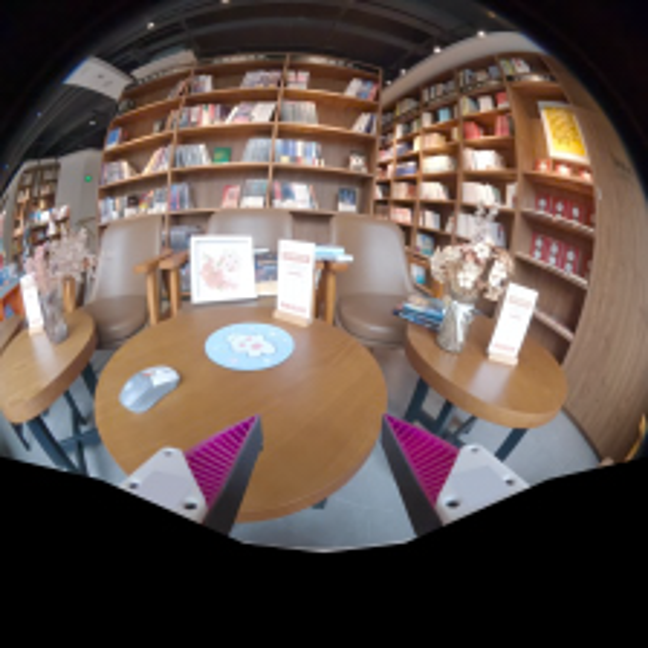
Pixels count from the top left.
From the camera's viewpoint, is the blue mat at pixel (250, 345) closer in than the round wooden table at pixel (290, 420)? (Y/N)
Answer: N
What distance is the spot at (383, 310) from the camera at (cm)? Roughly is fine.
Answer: approx. 109 cm
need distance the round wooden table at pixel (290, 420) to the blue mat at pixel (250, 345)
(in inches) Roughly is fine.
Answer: approx. 9 in
